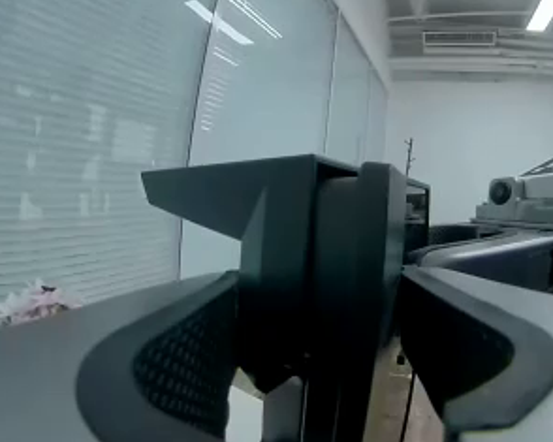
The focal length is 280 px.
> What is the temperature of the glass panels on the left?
Can't tell from the photo.
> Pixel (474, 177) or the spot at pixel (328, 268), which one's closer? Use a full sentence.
In the comparison between the spot at pixel (328, 268) and pixel (474, 177), the closer to the camera is the spot at pixel (328, 268).
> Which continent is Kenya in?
Kenya is in Africa.
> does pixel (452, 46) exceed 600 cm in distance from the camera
no
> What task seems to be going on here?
The gripper seems to be grasping or moving a dark, angular object.
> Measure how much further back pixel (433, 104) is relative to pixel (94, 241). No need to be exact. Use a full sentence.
With pixel (94, 241) set to zero depth, pixel (433, 104) sits at 242 cm.
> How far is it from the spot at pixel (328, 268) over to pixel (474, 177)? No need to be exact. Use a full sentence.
The distance of the spot at pixel (328, 268) from pixel (474, 177) is about 372 cm.
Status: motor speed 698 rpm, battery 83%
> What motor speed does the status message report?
The reported motor speed is 698 rpm.
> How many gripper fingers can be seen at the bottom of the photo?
Two gripper fingers can be seen.
